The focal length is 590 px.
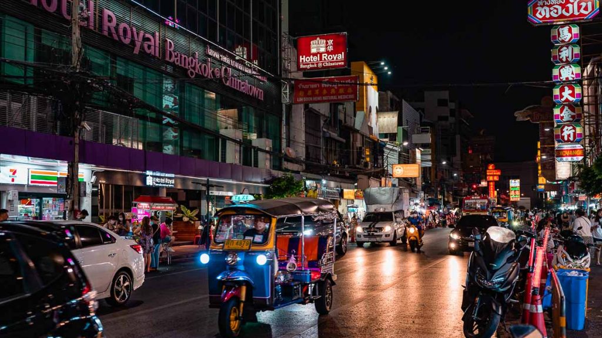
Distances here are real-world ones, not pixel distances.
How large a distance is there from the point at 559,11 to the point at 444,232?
21.2 metres

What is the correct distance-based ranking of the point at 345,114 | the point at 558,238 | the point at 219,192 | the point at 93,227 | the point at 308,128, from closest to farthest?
1. the point at 558,238
2. the point at 93,227
3. the point at 219,192
4. the point at 308,128
5. the point at 345,114

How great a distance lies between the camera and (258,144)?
1517 inches

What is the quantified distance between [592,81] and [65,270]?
54.4 m

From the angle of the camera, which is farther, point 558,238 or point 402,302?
point 402,302

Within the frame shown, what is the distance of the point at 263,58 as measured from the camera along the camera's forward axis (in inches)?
1628

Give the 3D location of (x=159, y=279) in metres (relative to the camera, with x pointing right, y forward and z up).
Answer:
(-4.04, 16.72, -3.17)

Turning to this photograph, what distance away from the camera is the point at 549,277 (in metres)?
8.57

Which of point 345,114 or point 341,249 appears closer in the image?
point 341,249

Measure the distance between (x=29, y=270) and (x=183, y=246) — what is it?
89.4 ft

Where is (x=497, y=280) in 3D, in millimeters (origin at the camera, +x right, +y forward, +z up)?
(2717, 8109, -1552)

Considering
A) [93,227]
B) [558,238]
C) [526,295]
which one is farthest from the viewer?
[93,227]

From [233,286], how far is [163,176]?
20.3 metres

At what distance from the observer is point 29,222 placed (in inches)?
195

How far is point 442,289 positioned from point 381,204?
23.8 metres

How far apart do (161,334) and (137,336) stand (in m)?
0.35

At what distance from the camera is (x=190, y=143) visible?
32.7 meters

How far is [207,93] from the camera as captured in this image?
3412 cm

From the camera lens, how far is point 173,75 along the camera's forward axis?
101 ft

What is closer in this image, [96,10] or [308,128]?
[96,10]

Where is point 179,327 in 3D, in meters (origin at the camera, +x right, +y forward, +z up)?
(-1.98, 9.49, -2.58)

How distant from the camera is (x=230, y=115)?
1435 inches

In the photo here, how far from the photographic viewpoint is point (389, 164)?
234ft
